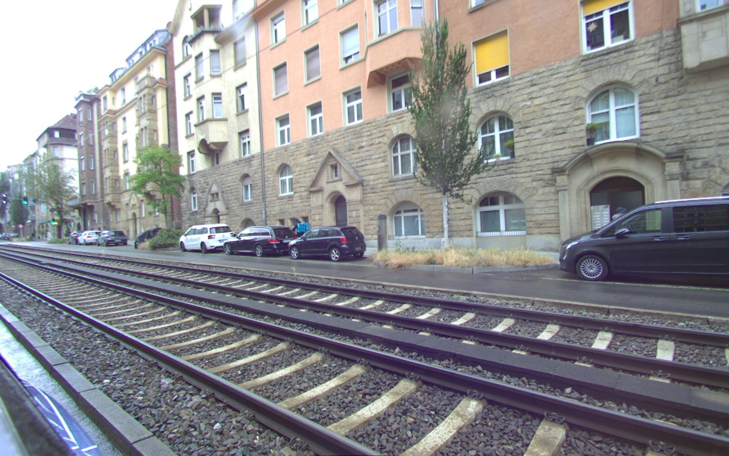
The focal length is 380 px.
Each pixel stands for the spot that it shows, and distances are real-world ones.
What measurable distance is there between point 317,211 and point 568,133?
1339cm

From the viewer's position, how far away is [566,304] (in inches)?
546

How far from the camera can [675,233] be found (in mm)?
8297

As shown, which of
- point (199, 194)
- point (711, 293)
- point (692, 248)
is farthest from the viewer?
point (199, 194)

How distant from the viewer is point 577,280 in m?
9.45

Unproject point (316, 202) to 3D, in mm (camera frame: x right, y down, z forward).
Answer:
(-2550, -1382, 22542)

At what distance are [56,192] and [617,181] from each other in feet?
199

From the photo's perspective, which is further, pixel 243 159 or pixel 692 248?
pixel 243 159

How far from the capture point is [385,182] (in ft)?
63.6

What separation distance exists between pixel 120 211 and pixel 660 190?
165 feet

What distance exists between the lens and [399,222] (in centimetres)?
1995

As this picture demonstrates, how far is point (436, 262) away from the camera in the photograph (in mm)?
12391

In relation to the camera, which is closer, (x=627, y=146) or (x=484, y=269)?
(x=484, y=269)

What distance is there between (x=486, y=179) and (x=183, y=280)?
479 inches

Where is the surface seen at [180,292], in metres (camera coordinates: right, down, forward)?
(-4.18, 1.49, 8.86)

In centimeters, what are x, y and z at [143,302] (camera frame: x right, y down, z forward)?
(-475, 161, 834)

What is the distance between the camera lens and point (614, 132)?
43.4 feet

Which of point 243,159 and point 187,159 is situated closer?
point 243,159

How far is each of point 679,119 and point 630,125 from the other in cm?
137

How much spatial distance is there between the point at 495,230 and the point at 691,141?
6.92 metres

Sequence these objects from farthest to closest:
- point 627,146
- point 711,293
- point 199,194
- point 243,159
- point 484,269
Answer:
point 199,194, point 243,159, point 627,146, point 484,269, point 711,293

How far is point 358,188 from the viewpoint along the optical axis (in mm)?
20339

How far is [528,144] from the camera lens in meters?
14.8
